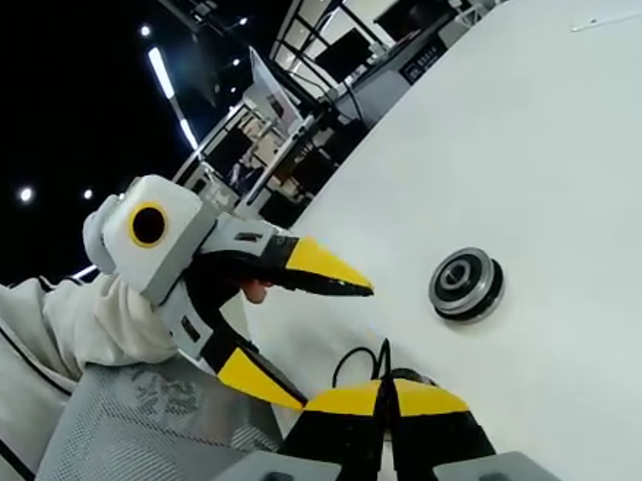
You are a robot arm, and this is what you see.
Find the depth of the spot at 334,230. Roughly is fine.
16 inches
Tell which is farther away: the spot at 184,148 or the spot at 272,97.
the spot at 184,148
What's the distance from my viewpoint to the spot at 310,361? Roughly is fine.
10 inches
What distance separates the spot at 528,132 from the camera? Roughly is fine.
8 inches
